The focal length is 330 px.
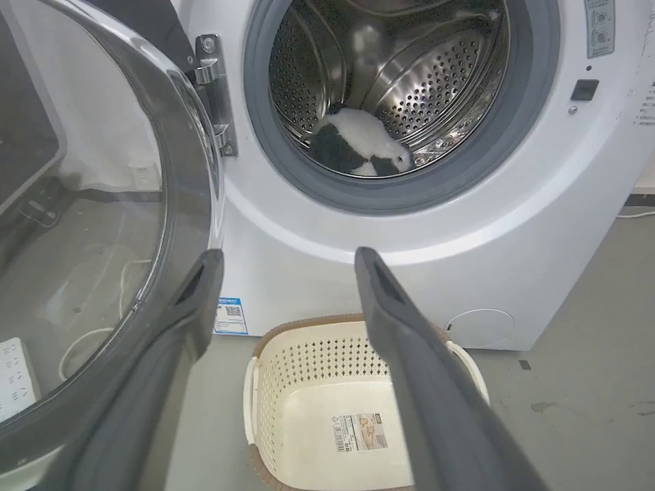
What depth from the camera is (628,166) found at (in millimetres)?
431

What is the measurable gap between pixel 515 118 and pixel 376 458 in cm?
52.6

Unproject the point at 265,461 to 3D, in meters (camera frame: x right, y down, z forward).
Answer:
(-0.082, 0.291, 0.420)

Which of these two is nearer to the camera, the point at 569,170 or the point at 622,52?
the point at 622,52

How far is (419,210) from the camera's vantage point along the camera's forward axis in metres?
0.497

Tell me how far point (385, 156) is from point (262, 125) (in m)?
0.297

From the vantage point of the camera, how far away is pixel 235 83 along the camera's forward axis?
0.401 metres

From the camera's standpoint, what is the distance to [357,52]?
2.321 ft

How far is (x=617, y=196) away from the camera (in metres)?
0.456

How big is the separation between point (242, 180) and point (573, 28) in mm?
421

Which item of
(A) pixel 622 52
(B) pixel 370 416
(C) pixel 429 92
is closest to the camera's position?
(A) pixel 622 52

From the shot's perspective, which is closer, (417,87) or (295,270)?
(295,270)

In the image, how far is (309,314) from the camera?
0.605 metres

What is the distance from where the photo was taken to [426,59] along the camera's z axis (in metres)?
0.708

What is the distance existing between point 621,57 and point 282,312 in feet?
1.876

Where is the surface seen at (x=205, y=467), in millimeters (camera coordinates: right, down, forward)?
(-195, 360, 494)

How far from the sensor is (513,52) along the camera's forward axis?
1.283 ft

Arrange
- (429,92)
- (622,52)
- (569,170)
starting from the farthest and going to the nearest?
(429,92), (569,170), (622,52)

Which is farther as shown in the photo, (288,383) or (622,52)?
(288,383)

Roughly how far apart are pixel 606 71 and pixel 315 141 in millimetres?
430

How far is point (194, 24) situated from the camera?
0.366 m

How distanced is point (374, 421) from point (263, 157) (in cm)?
47.2

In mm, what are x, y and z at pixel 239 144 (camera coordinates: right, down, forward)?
(-119, -138, 445)
